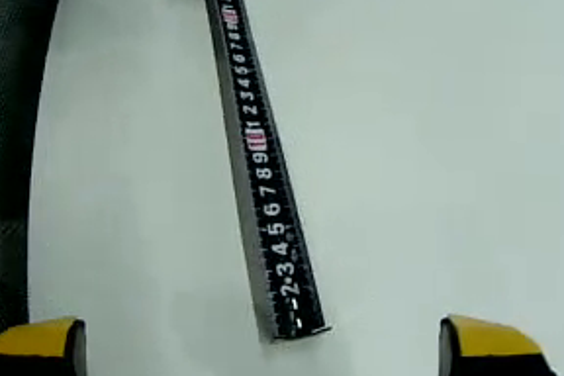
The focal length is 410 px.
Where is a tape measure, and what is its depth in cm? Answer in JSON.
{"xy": [273, 237], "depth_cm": 18.7}
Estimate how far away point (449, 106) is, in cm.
24.5
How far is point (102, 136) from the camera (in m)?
0.228
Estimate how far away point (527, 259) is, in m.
0.191
